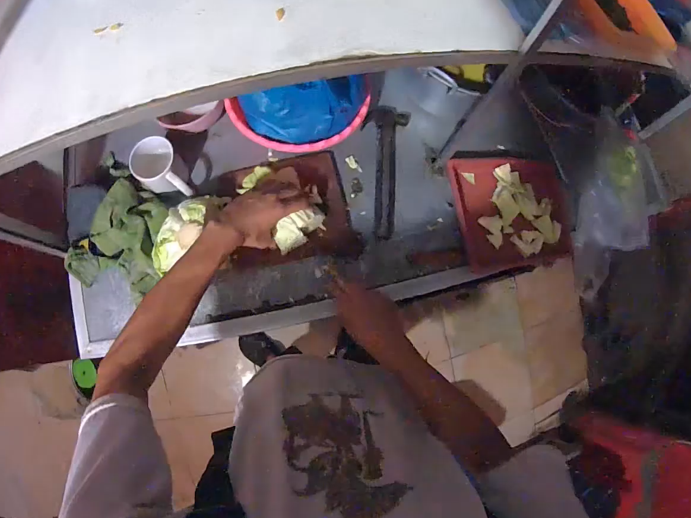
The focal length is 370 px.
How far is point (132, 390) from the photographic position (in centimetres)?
30.1

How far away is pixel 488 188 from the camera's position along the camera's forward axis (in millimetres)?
651

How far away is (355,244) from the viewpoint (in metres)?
0.619

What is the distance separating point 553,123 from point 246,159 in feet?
2.171

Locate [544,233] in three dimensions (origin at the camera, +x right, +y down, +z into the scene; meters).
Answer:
(0.405, -0.045, 0.663)

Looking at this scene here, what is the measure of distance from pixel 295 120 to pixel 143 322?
0.374 m

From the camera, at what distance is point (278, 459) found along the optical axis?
312mm

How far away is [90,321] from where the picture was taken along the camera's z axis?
1.789 feet

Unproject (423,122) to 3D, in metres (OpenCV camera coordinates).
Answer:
(0.163, -0.269, 0.690)

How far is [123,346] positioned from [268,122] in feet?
1.294

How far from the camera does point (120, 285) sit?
0.562 meters

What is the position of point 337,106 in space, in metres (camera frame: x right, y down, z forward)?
(-0.007, -0.245, 0.557)

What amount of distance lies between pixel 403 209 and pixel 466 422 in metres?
0.367

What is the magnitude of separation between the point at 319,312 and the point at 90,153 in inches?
21.66

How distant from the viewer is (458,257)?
0.642 m

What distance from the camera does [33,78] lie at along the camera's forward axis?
26.6 centimetres

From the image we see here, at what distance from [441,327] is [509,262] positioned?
0.824 meters

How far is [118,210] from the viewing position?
503 millimetres
